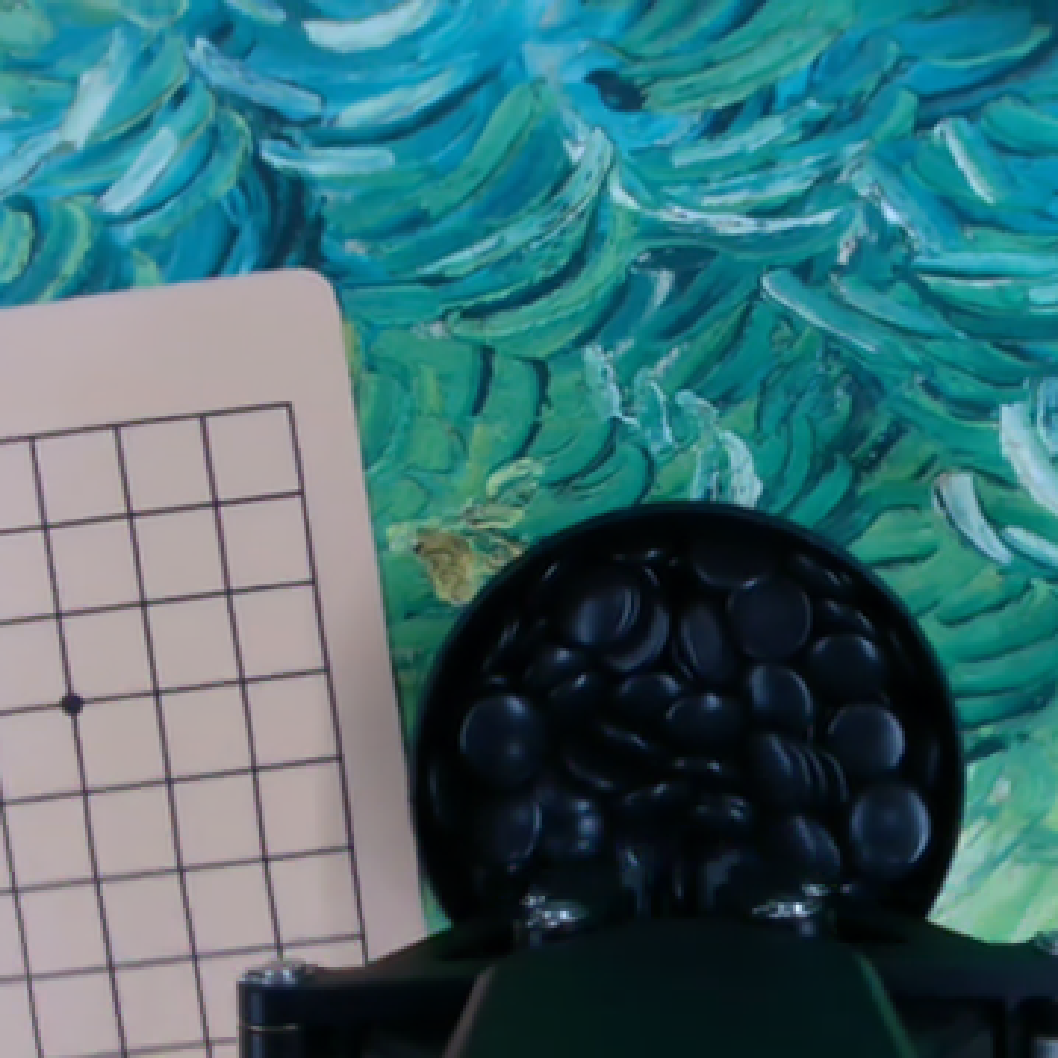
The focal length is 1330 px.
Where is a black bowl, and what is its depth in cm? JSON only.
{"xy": [629, 738], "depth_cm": 32.1}
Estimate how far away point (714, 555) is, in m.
0.316
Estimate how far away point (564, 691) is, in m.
0.319
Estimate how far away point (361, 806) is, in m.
0.358
